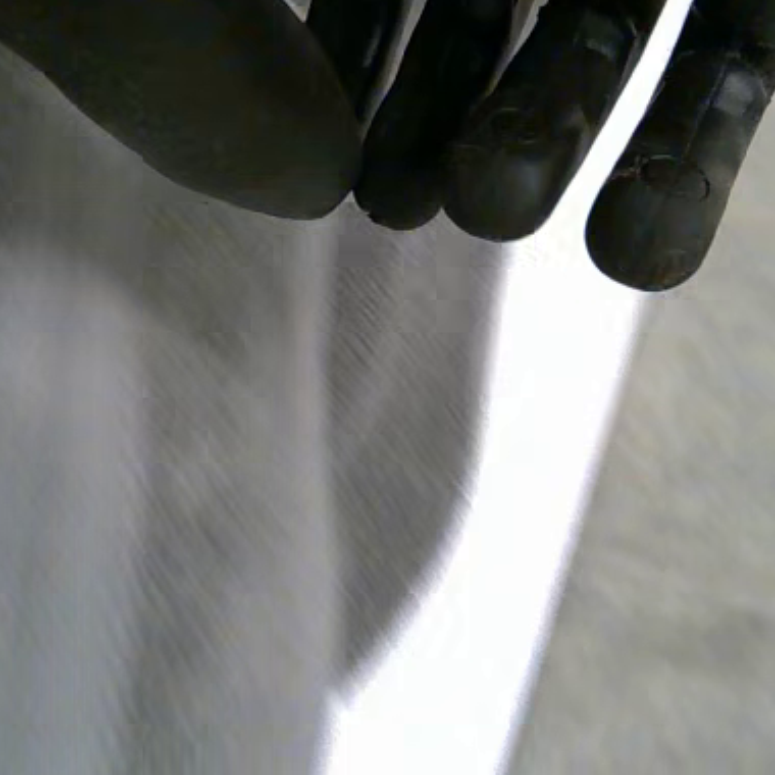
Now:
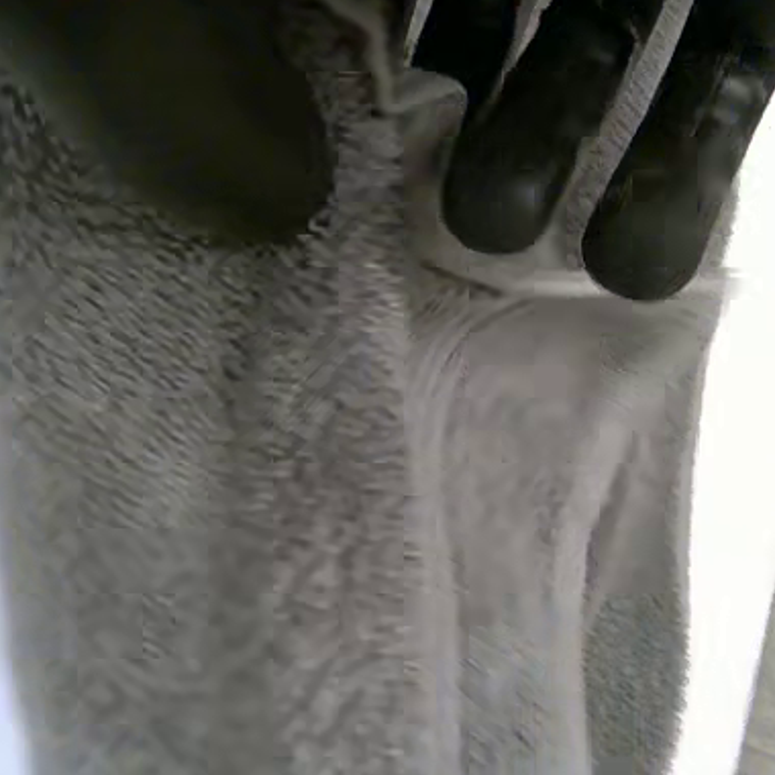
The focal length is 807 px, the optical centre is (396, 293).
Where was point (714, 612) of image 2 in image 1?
[547, 437]
